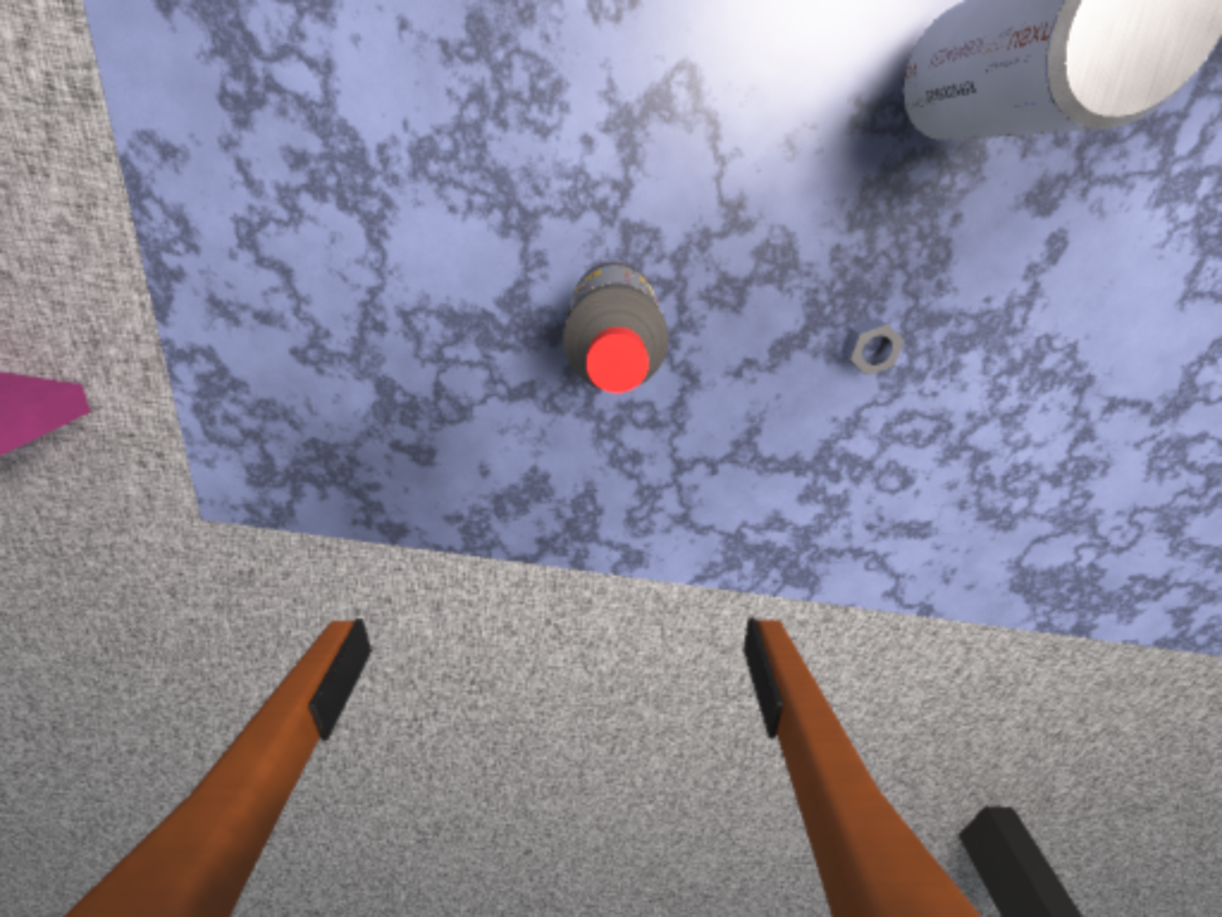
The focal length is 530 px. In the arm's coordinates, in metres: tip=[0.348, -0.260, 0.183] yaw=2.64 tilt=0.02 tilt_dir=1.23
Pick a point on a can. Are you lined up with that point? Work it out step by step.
Can: pixel (1053, 65)
Spot straight below the gripper: (582, 373)
Gap right in the picture ≈ 0.187 m
Gap up in the picture ≈ 0.136 m
Picture right, in the arm's axes = (cos(yaw), sin(yaw)) = (cos(2.64), sin(2.64)) = (-0.877, 0.481)
Picture up, in the arm's axes = (-sin(yaw), cos(yaw)) = (-0.481, -0.877)
Move = gap right × picture right + gap up × picture up = 0.187 × (-0.877, 0.481) + 0.136 × (-0.481, -0.877) = (-0.229, -0.029) m
Goal = tip + move = (0.348, -0.260) + (-0.229, -0.029) = (0.119, -0.289) m
Length of the move = √((-0.229)² + (-0.029)²) = 0.231 m
Lined up (within 0.02 m)? 0.231 ≥ 0.02, so no
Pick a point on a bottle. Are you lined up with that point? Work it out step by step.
Bottle: pixel (616, 325)
Spot straight below the gripper: (582, 373)
Gap right in the picture ≈ 0.018 m
Gap up in the picture ≈ 0.030 m
Picture right, in the arm's axes = (cos(yaw), sin(yaw)) = (cos(2.64), sin(2.64)) = (-0.877, 0.481)
Picture up, in the arm's axes = (-sin(yaw), cos(yaw)) = (-0.481, -0.877)
Move = gap right × picture right + gap up × picture up = 0.018 × (-0.877, 0.481) + 0.030 × (-0.481, -0.877) = (-0.030, -0.018) m
Goal = tip + move = (0.348, -0.260) + (-0.030, -0.018) = (0.318, -0.278) m
Length of the move = √((-0.030)² + (-0.018)²) = 0.035 m
Lined up (within 0.02 m)? 0.035 ≥ 0.02, so no
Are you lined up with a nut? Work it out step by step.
Nut: pixel (881, 354)
Spot straight below the gripper: (582, 373)
Gap right in the picture ≈ 0.210 m
Gap up in the picture ≈ -0.016 m (as if seen from straight overhead; perspective puts the point's pixel above the landing spot)
Picture right, in the arm's axes = (cos(yaw), sin(yaw)) = (cos(2.64), sin(2.64)) = (-0.877, 0.481)
Picture up, in the arm's axes = (-sin(yaw), cos(yaw)) = (-0.481, -0.877)
Move = gap right × picture right + gap up × picture up = 0.210 × (-0.877, 0.481) + (-0.016) × (-0.481, -0.877) = (-0.176, 0.115) m
Goal = tip + move = (0.348, -0.260) + (-0.176, 0.115) = (0.172, -0.145) m
Length of the move = √((-0.176)² + 0.115²) = 0.210 m
Lined up (within 0.02 m)? 0.210 ≥ 0.02, so no
